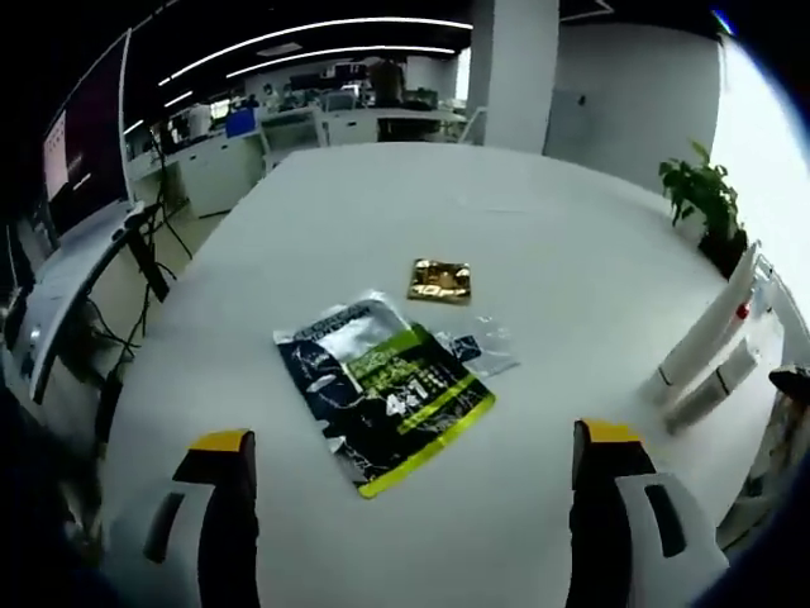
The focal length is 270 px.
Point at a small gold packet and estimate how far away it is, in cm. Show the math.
Position in the image: (443, 281)
Edge pixels: (412, 277), (470, 284)
Apparent span = sqrt((470 - 412)^2 + (284 - 277)^2) = 58 px
Physical span ≈ 6.3 cm
Distance from the camera = focal length * physical span / apparent span = 270 * 6.3 / 58 = 29.3 cm
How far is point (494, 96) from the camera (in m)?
1.949
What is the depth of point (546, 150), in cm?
282.8
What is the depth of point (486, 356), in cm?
21.9
